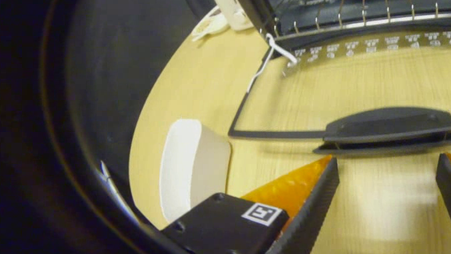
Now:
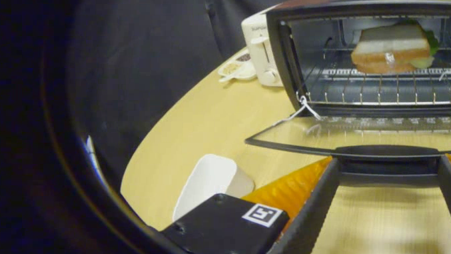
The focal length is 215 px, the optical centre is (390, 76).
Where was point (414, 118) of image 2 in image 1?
[412, 35]
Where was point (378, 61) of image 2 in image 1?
out of view
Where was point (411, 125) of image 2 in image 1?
[409, 45]
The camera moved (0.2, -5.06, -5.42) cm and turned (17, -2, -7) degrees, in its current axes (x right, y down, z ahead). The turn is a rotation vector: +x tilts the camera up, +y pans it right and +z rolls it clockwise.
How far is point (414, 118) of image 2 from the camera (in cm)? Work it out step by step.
In image 1: (412, 35)
Lens distortion: too large to triangulate
Depth: about 30.6 cm
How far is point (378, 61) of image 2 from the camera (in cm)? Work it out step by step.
In image 1: out of view, so can't triangulate
Depth: about 31.9 cm
